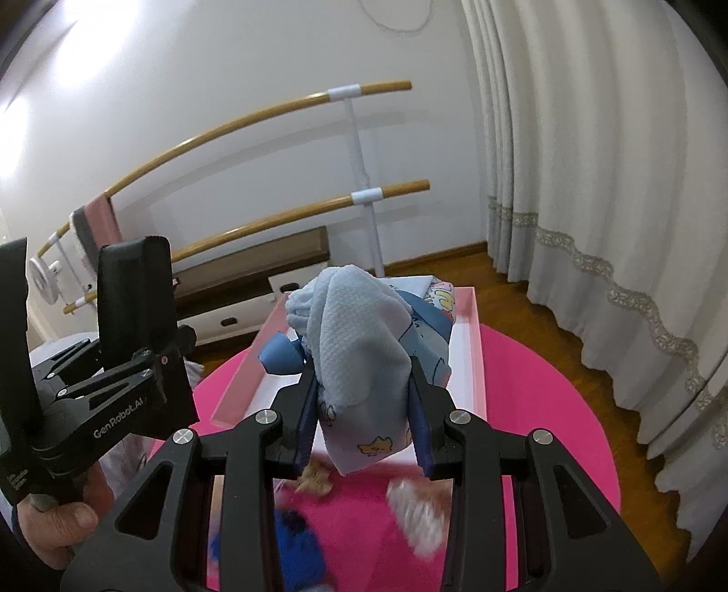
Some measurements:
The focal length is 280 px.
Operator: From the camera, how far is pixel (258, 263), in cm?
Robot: ~137.1 cm
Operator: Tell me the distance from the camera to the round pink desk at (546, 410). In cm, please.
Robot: ~24.3 cm
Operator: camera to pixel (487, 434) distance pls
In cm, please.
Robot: ~6.4 cm
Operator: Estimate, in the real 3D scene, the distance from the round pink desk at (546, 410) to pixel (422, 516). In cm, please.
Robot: ~18.7 cm
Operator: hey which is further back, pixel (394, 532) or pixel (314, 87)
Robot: pixel (314, 87)
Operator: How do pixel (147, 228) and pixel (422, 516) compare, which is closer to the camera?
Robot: pixel (422, 516)
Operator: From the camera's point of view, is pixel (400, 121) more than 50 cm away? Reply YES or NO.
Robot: YES
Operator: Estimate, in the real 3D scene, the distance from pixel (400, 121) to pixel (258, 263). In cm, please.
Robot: ~105.9 cm
